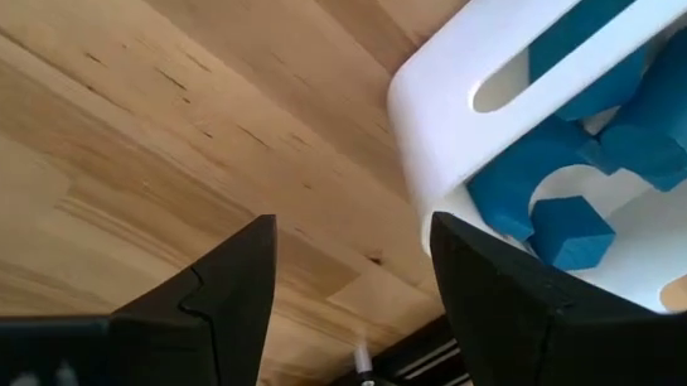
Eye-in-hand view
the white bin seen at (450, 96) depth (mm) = 139
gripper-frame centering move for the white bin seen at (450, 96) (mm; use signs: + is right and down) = [+34, -27]
